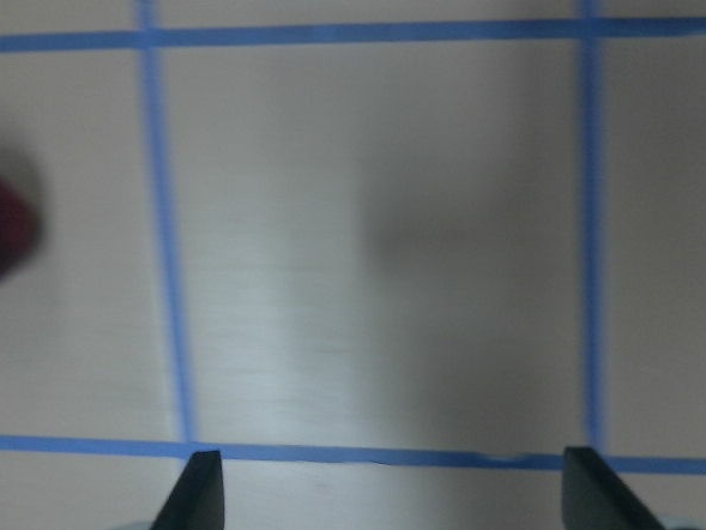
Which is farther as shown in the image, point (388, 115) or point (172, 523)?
point (388, 115)

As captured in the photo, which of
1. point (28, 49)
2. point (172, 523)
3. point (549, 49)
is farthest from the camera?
point (28, 49)

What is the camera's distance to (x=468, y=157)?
0.308 meters

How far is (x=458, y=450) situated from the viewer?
0.331 metres

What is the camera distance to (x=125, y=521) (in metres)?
0.356

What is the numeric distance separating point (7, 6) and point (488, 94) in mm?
281

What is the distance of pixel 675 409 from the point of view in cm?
31.7

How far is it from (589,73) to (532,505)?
24.8 centimetres

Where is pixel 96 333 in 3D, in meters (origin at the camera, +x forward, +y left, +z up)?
(0.341, 0.158, -0.043)

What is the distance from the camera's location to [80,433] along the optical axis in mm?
351

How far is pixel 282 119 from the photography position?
31.4cm

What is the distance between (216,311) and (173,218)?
0.060 metres

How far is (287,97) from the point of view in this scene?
0.312 meters

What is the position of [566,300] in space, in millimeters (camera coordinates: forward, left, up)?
(314, -120, -20)

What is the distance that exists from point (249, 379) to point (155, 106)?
0.558 feet

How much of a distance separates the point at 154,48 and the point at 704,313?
34.2 centimetres

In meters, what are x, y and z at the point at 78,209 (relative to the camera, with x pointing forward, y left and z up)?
(0.332, 0.165, 0.034)

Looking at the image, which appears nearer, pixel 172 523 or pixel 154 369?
pixel 172 523

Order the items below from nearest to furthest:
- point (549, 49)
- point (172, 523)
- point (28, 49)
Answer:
point (172, 523) < point (549, 49) < point (28, 49)

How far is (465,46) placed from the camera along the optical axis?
301 millimetres

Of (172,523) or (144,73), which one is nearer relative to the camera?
(172,523)

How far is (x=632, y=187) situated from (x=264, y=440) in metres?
0.257

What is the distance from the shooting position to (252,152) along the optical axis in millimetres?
318
